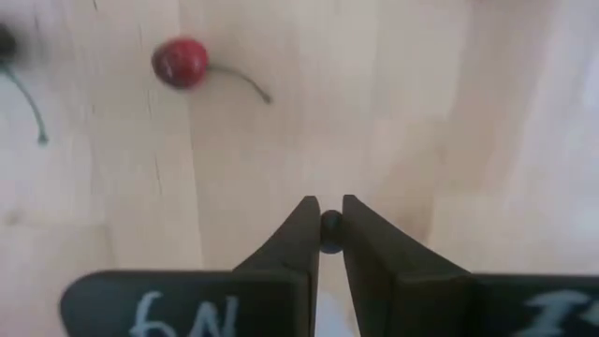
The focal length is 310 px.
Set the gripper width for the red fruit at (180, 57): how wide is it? Around 2.4 cm across.
